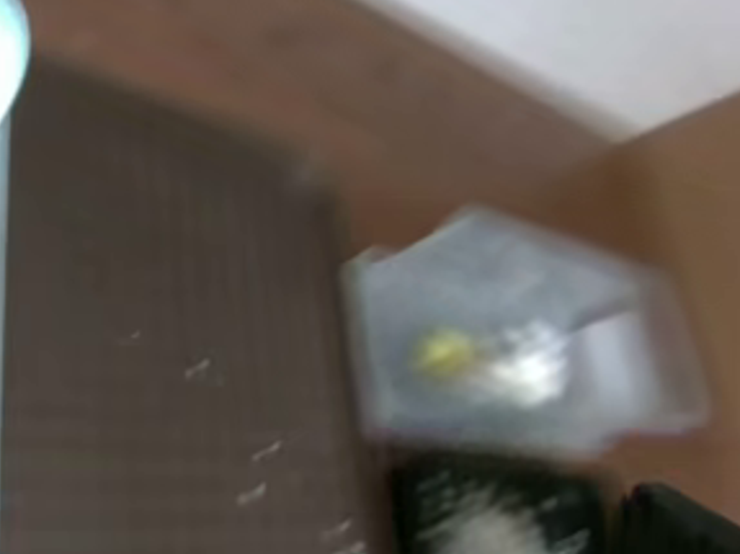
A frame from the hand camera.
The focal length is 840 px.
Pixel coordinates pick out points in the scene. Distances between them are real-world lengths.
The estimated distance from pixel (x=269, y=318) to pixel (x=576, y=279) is 308 mm.
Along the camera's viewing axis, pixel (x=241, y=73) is 614 mm out.
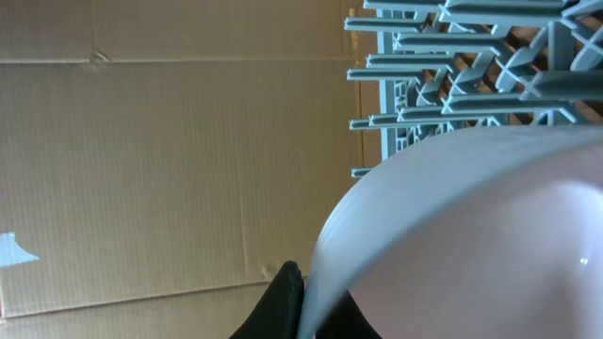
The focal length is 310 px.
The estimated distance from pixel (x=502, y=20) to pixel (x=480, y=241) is 143 mm.
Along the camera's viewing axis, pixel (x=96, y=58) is 462 mm out.
